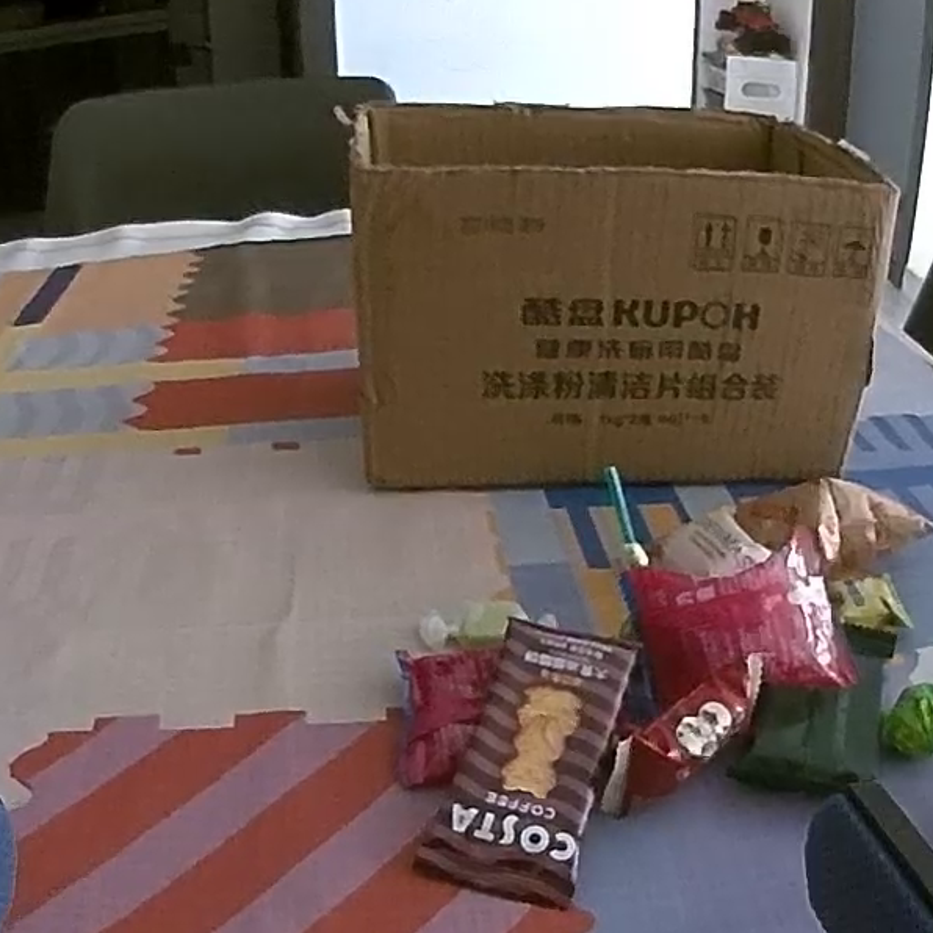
- If a robot that mixes up left and right were told to grab the one on the right in this view, which of the brown Costa snack packet seen at x=529, y=777 or the red snack packet seen at x=774, y=608 would it grab?
[a] the red snack packet [b] the brown Costa snack packet
- b
- If this image loads line by line from the bottom up, which of the brown Costa snack packet seen at x=529, y=777 or the red snack packet seen at x=774, y=608 appears on screen first?
[a] the brown Costa snack packet [b] the red snack packet
- a
- If the brown Costa snack packet seen at x=529, y=777 is to end up where the red snack packet seen at x=774, y=608 is now, must it go left or right in the camera view?
[a] right [b] left
- a
- Set down on a tray, which would leave more free space on it, the brown Costa snack packet seen at x=529, y=777 or the cardboard box seen at x=573, y=288?
[a] the cardboard box [b] the brown Costa snack packet
- b
